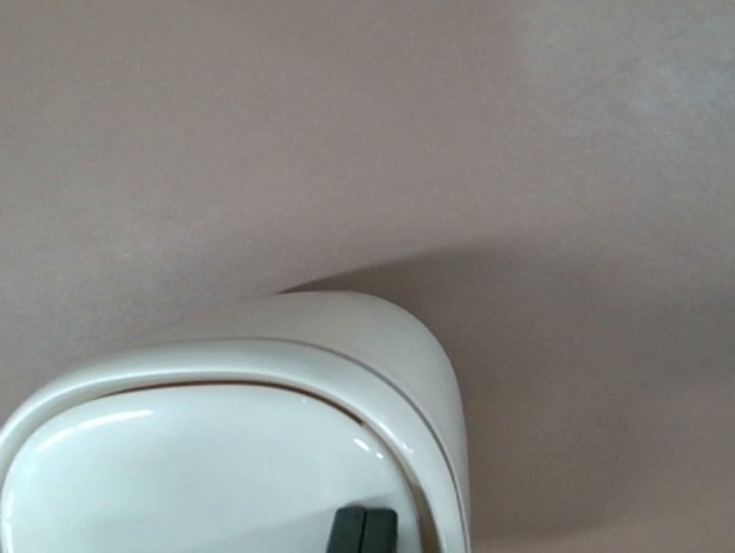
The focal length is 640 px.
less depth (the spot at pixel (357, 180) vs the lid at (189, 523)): The lid at (189, 523).
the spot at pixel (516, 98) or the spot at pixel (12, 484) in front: The spot at pixel (12, 484).
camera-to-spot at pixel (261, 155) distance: 28.5 cm.
